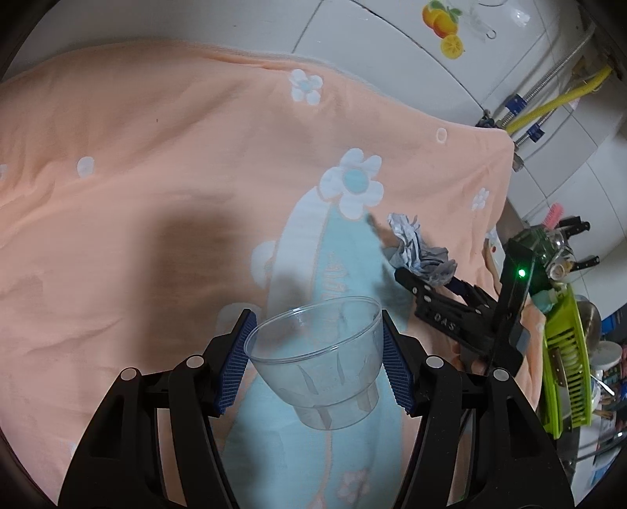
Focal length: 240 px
range to the paper at (419, 250): 26.4 cm.
the peach flowered cloth at (156, 195) camera distance: 18.3 cm.
pixel (383, 161) depth from viewpoint: 29.8 cm.
depth order pixel (147, 284) vs pixel (163, 209) - farther: Pixel (163, 209).
